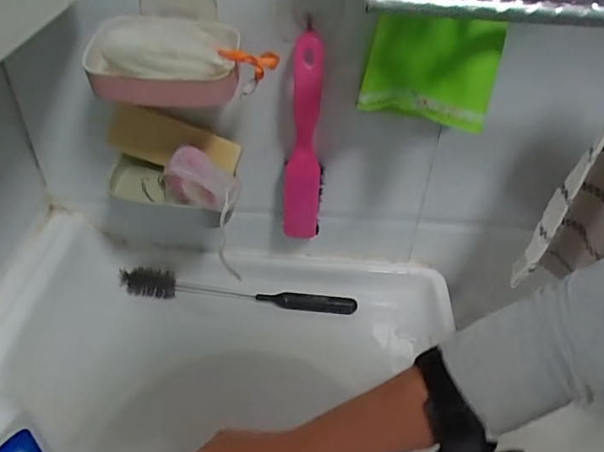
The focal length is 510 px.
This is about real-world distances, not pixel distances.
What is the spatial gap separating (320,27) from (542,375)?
39.6 centimetres

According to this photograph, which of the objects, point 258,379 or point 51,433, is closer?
point 51,433

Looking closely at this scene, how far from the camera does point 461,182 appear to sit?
573 millimetres

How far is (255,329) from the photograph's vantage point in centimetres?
62.3

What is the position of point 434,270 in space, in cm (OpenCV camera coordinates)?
(16.9, 5.6, 64.7)

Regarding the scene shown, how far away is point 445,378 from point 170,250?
1.311 feet

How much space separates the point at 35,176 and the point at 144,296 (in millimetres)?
189

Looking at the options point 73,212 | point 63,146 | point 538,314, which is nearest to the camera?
point 538,314

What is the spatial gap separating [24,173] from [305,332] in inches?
14.75

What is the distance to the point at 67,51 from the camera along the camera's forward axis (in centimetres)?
45.6

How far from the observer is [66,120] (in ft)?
1.758

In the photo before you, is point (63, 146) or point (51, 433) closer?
point (51, 433)

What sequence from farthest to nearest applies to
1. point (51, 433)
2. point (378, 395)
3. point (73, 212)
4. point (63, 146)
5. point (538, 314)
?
point (73, 212)
point (63, 146)
point (51, 433)
point (378, 395)
point (538, 314)

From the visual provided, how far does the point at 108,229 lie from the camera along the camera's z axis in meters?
0.651

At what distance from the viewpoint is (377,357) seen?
61.4 centimetres

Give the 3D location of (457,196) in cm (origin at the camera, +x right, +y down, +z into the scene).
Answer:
(18.2, -3.5, 59.1)

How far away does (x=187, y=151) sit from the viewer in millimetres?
478

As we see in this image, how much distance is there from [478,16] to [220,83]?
207 mm

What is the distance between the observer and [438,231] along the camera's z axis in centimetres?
63.3

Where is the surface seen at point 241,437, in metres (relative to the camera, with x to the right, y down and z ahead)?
(-0.049, 0.170, 0.413)

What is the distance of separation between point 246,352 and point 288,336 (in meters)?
0.054

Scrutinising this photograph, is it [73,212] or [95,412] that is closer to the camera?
[95,412]

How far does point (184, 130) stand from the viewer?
527 millimetres
